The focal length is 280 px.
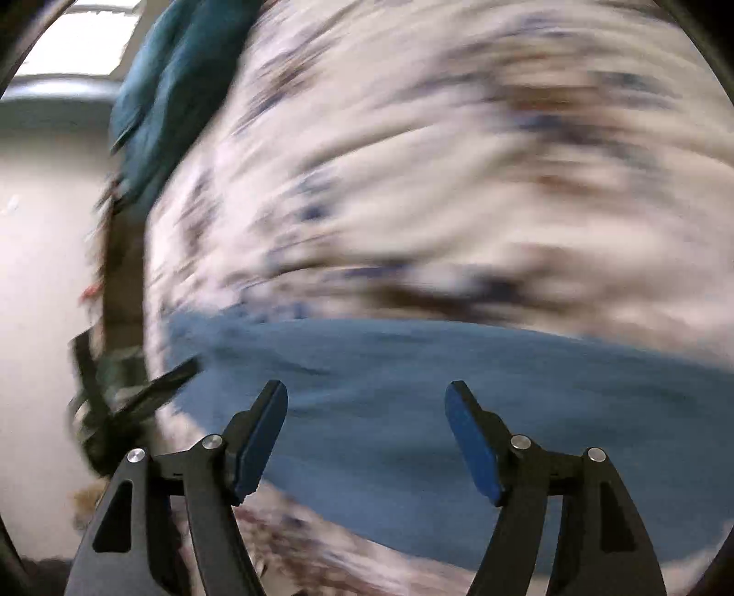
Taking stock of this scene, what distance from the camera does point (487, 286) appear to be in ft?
0.549

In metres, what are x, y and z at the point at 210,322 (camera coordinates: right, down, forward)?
(-0.229, 0.020, 0.376)

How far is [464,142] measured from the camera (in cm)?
16.8

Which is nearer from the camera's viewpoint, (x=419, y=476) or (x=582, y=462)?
(x=582, y=462)

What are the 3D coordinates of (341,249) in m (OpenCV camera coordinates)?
(-0.019, -0.050, 0.234)

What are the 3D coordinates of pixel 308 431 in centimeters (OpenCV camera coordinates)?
(-5.1, 11.2, 23.6)

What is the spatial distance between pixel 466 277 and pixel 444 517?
0.589 ft

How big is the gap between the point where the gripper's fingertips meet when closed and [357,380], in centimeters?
8.4

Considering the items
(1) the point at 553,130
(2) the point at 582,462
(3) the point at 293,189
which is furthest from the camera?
(3) the point at 293,189

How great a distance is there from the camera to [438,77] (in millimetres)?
166

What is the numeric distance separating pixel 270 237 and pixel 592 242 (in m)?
0.293

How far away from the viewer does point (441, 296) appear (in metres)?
0.187

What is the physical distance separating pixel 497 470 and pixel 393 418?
13.5 centimetres

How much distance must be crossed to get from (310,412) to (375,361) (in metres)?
0.085

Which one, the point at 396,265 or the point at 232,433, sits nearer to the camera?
the point at 232,433

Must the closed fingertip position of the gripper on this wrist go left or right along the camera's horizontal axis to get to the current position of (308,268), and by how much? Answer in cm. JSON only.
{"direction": "left", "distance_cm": 5.3}

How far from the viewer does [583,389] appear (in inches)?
4.70

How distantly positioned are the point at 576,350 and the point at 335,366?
0.578ft

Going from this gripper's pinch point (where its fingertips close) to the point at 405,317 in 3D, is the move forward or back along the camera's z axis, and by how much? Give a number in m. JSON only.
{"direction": "forward", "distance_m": 0.073}

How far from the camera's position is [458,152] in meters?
0.172

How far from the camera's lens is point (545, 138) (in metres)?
0.132

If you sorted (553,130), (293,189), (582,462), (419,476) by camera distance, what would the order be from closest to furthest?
(582,462)
(553,130)
(419,476)
(293,189)

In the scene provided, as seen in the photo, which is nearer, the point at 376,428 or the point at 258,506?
the point at 376,428

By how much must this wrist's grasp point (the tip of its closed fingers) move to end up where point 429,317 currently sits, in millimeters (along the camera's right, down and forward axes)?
(44, -30, 63)

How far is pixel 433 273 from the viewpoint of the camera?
18.9 centimetres

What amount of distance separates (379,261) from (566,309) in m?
0.139

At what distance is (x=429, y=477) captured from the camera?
17.3 cm
